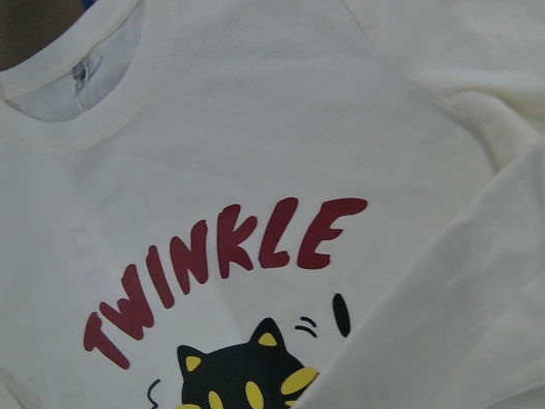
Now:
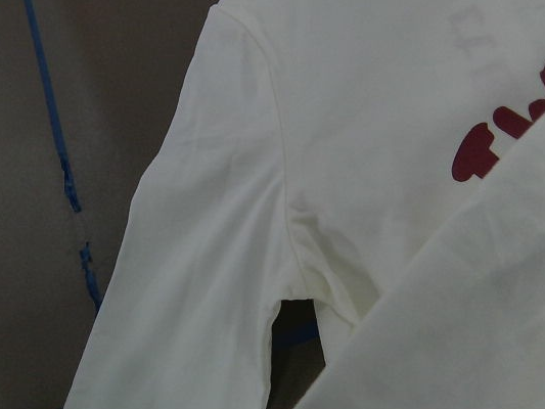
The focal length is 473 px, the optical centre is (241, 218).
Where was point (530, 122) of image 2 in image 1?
[119, 313]
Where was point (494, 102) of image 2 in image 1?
[99, 296]
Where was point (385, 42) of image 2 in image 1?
[36, 246]
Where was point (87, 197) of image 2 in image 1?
out of view
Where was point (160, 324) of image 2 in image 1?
out of view
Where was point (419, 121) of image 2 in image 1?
[61, 307]
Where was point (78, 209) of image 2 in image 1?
out of view
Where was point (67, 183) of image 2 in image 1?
out of view
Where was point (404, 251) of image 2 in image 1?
[61, 400]
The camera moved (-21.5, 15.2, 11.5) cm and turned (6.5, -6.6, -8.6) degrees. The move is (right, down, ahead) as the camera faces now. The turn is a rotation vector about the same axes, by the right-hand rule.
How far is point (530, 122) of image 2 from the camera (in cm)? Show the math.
In image 1: (119, 313)
Lens distortion: small
With the camera's turn undone = (119, 313) rotated by (-6.5, 6.6, 8.6) degrees = (156, 352)
Shift in x = 156 - 530 = -374 px
Pixels from centre = 156 - 241 = -85 px
Depth = (focal length * move right - pixels from centre * move ahead) / shift = (473 * (-21.5) - (-85) * 11.5) / (-374) = (-10169.5 - (-977.5)) / (-374) = -9192 / (-374) = 24.6 cm
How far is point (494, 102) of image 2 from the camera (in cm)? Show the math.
In image 1: (99, 296)
Lens distortion: small
With the camera's turn undone = (99, 296) rotated by (-6.5, 6.6, 8.6) degrees = (140, 331)
Shift in x = 140 - 494 = -354 px
Pixels from centre = 140 - 241 = -101 px
Depth = (focal length * move right - pixels from centre * move ahead) / shift = (473 * (-21.5) - (-101) * 11.5) / (-354) = (-10169.5 - (-1161.5)) / (-354) = -9008 / (-354) = 25.4 cm
